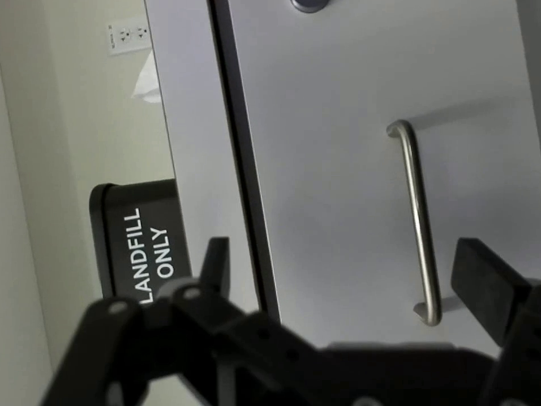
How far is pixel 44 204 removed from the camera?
34.56 inches

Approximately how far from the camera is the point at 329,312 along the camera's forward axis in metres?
0.244

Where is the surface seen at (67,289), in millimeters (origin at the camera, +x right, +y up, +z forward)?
(-435, -186, 880)

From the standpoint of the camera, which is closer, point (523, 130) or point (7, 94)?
point (523, 130)

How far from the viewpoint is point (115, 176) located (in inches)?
34.63

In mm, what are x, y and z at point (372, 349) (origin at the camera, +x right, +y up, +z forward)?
(23, -34, 97)

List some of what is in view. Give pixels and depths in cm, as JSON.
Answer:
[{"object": "partly open drawer", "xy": [350, 187], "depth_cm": 24.3}]

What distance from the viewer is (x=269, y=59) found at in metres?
0.243

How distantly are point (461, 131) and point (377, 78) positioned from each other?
0.185ft

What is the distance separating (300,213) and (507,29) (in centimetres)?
15.8

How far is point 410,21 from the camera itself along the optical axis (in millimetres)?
240

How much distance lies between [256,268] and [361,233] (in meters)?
0.068

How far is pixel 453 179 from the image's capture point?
0.238 meters

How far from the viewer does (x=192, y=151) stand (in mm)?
258

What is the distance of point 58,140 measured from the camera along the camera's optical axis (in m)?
0.876

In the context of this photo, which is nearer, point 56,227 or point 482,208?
point 482,208

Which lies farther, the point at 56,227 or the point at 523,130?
the point at 56,227

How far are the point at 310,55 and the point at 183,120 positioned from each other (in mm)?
86
